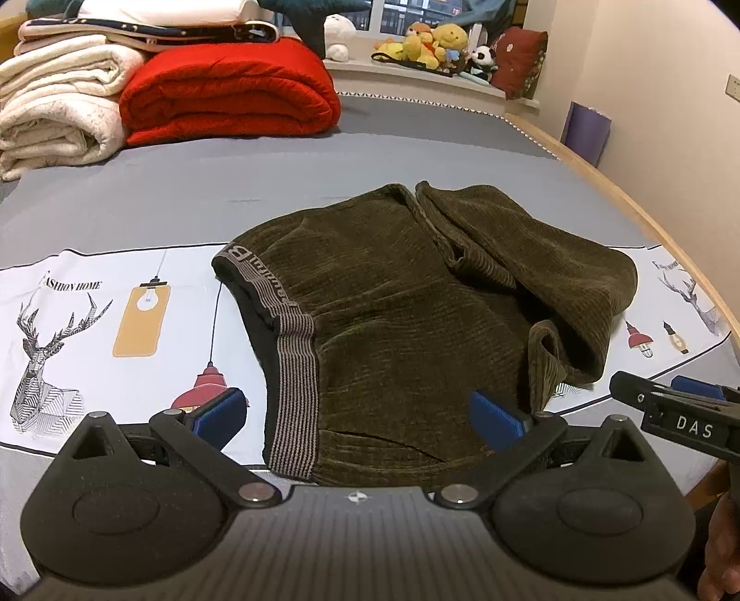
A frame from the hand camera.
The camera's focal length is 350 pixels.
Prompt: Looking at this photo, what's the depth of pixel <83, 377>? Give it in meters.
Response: about 0.287 m

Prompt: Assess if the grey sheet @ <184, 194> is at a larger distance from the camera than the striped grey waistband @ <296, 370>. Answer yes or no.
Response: yes

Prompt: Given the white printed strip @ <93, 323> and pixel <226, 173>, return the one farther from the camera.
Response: pixel <226, 173>

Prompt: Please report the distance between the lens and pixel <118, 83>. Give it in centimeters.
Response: about 57.0 cm

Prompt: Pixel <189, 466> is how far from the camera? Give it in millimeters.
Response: about 67 mm

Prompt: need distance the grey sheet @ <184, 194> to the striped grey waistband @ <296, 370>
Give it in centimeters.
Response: about 45.0 cm

